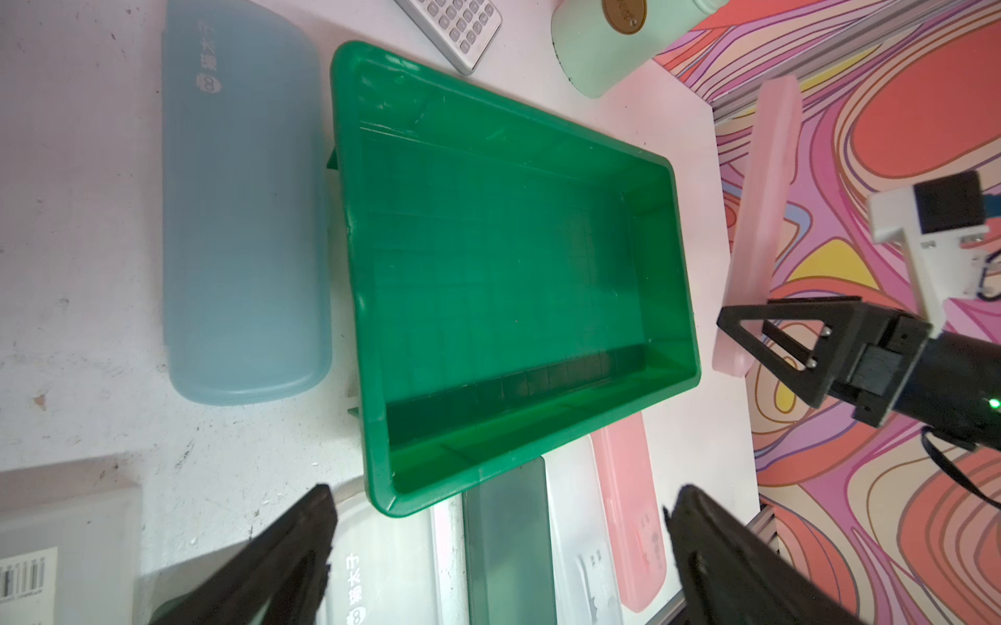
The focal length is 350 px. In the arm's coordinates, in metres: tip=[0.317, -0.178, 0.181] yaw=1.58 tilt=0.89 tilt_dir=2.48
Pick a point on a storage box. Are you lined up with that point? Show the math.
Storage box: at (350, 227)
Where the gripper would land if it went straight down: (374, 445)
Error right in the image ~ -0.020 m
Error up in the image ~ 0.104 m
Image right, in the arm's axes = (cos(yaw), sin(yaw)) = (cos(1.58), sin(1.58)) = (-0.009, 1.000)
Image up, in the arm's axes = (-sin(yaw), cos(yaw)) = (-1.000, -0.009)
Move = error right * image right + error up * image up = -0.020 * (-0.009, 1.000) + 0.104 * (-1.000, -0.009) = (-0.104, -0.021) m
New position = tip + move = (0.317, -0.178) + (-0.104, -0.021) = (0.213, -0.199) m
Length of the move = sqrt((-0.104)**2 + (-0.021)**2) = 0.106 m
Lined up (within 0.02 m)? 0.106 >= 0.02, so no
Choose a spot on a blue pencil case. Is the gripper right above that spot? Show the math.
Blue pencil case: at (243, 217)
Where the gripper would land if it went straight down: (374, 445)
Error right in the image ~ -0.066 m
Error up in the image ~ 0.113 m
Image right, in the arm's axes = (cos(yaw), sin(yaw)) = (cos(1.58), sin(1.58)) = (-0.009, 1.000)
Image up, in the arm's axes = (-sin(yaw), cos(yaw)) = (-1.000, -0.009)
Move = error right * image right + error up * image up = -0.066 * (-0.009, 1.000) + 0.113 * (-1.000, -0.009) = (-0.112, -0.067) m
New position = tip + move = (0.317, -0.178) + (-0.112, -0.067) = (0.205, -0.245) m
Length of the move = sqrt((-0.112)**2 + (-0.067)**2) = 0.131 m
Lined up (within 0.02 m)? 0.131 >= 0.02, so no
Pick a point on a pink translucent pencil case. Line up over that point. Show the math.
Pink translucent pencil case: at (765, 207)
Where the gripper would land if it went straight down: (374, 445)
Error right in the image ~ 0.250 m
Error up in the image ~ 0.152 m
Image right, in the arm's axes = (cos(yaw), sin(yaw)) = (cos(1.58), sin(1.58)) = (-0.009, 1.000)
Image up, in the arm's axes = (-sin(yaw), cos(yaw)) = (-1.000, -0.009)
Move = error right * image right + error up * image up = 0.250 * (-0.009, 1.000) + 0.152 * (-1.000, -0.009) = (-0.154, 0.249) m
New position = tip + move = (0.317, -0.178) + (-0.154, 0.249) = (0.163, 0.071) m
Length of the move = sqrt((-0.154)**2 + 0.249**2) = 0.293 m
Already lined up (within 0.02 m)? 0.293 >= 0.02, so no
